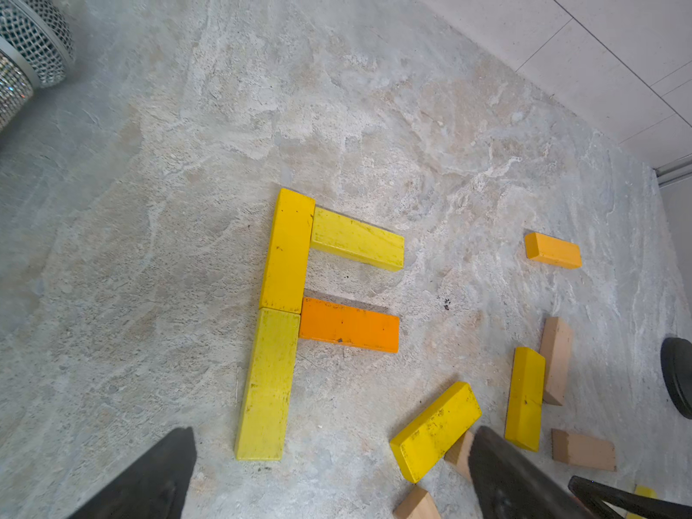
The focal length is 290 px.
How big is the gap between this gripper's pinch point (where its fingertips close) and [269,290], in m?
0.120

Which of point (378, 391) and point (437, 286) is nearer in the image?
point (378, 391)

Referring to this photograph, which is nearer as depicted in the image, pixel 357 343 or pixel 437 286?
pixel 357 343

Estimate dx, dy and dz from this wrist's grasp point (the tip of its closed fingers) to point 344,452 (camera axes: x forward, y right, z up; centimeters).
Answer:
(11.2, 0.4, -7.6)

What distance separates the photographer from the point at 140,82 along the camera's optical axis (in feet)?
0.677

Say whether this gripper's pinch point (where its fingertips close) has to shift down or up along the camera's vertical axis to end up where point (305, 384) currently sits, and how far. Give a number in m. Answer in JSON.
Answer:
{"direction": "down", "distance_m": 0.030}

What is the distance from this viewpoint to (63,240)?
0.534 feet

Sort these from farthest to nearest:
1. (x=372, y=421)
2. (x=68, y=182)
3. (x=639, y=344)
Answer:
(x=639, y=344) > (x=372, y=421) > (x=68, y=182)

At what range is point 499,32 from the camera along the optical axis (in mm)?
456

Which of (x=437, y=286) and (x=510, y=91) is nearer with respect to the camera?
(x=437, y=286)

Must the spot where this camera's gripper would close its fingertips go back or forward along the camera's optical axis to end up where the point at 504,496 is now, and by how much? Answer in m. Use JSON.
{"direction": "back", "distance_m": 0.023}

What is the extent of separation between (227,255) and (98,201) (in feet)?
0.269

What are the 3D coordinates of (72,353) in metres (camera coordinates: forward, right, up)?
(0.151, -0.152, -0.049)

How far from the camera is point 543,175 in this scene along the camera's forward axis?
430mm

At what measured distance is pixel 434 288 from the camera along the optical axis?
282 mm

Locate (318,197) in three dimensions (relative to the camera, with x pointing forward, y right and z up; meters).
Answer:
(0.250, -0.025, 0.049)

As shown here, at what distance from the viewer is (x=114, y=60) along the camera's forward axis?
0.663 feet

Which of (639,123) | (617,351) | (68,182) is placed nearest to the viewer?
(68,182)

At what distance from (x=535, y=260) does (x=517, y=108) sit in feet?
0.734

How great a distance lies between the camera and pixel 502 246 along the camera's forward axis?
0.347 m

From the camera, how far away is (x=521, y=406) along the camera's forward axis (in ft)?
0.909

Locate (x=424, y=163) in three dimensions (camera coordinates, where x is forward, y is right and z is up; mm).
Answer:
(323, 84, 96)

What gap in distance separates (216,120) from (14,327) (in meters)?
0.174

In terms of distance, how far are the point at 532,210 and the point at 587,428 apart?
24.6 cm

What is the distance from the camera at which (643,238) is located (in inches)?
20.74

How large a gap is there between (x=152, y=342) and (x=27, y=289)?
69 mm

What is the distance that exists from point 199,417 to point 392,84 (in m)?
0.346
